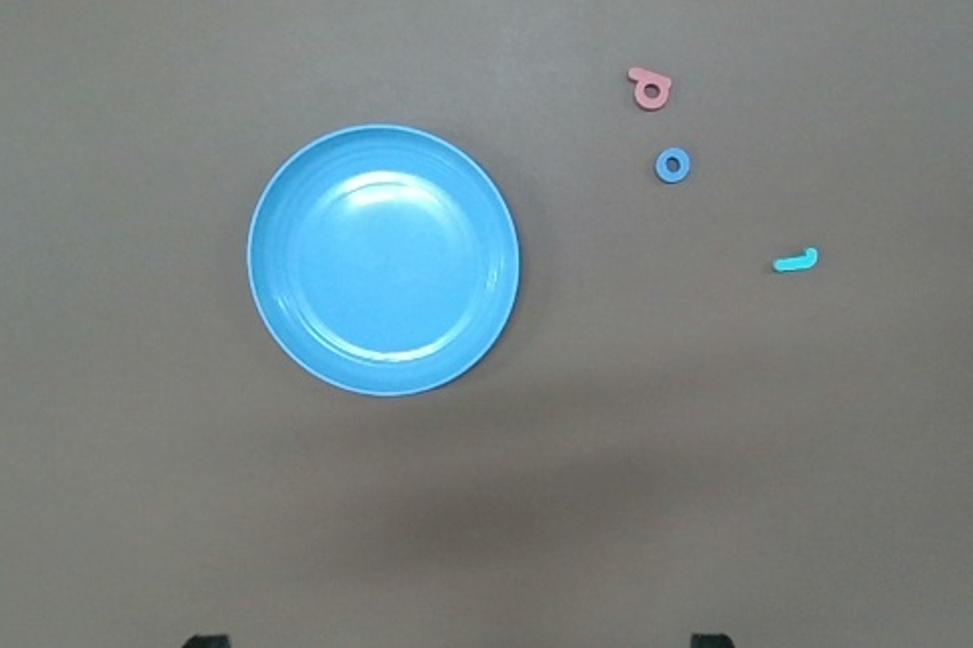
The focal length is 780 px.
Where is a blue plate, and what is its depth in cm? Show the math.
Position in the image: (383, 261)
Endpoints: (247, 261), (519, 261)
Size in pixels = 519 − 247 = 272 px
Physical size ≈ 19.9 cm
Distance = focal length × physical size / size in pixels = 780 × 19.9 / 272 = 57.1 cm
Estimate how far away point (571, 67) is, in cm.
56.3
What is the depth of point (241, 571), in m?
0.636
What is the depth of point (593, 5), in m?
0.554
